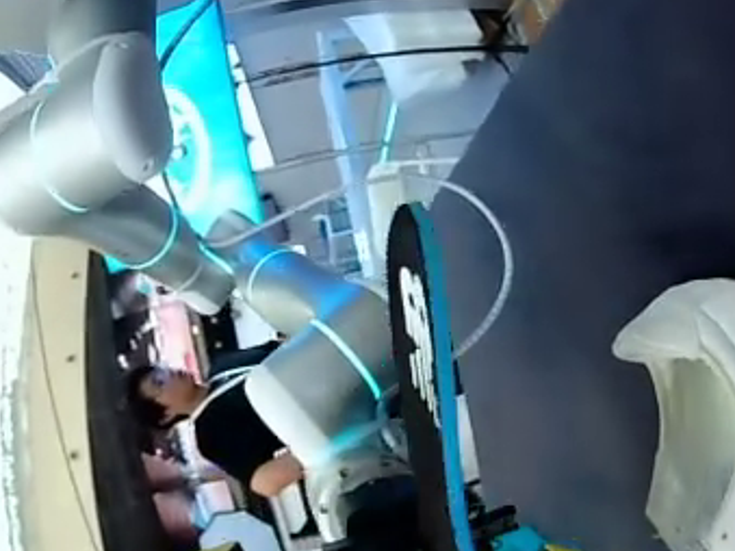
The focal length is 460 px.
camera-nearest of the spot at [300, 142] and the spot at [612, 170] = the spot at [612, 170]
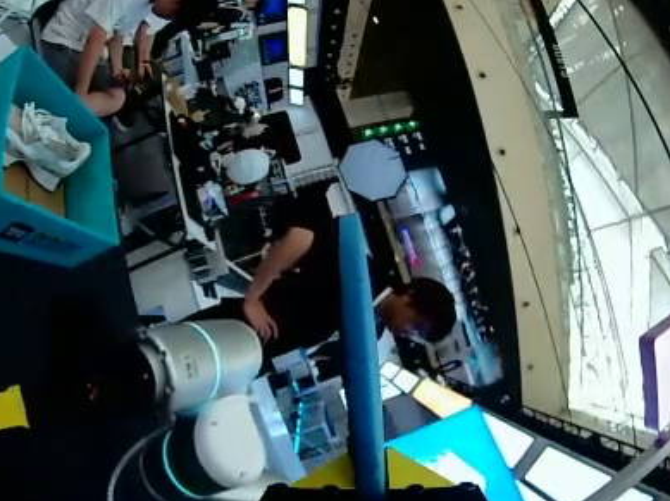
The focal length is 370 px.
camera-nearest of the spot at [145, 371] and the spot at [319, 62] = the spot at [145, 371]
